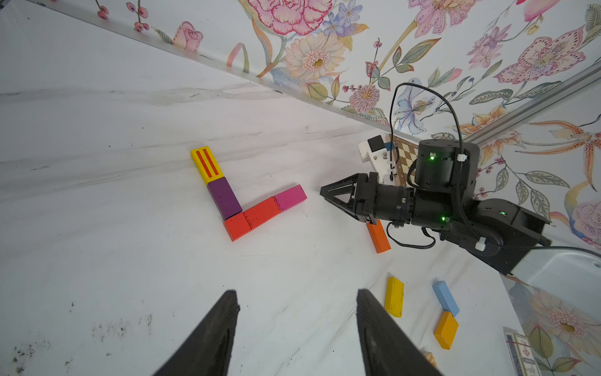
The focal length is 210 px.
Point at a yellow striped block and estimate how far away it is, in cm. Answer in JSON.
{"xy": [209, 170], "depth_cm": 33.2}
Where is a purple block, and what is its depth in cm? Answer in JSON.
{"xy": [228, 205], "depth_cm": 32.2}
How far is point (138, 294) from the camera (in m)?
0.247
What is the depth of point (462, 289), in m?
0.502
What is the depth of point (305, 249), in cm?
36.5
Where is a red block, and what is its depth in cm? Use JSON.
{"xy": [266, 209], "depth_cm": 34.7}
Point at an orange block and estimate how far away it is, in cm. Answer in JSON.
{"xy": [378, 234], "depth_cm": 43.3}
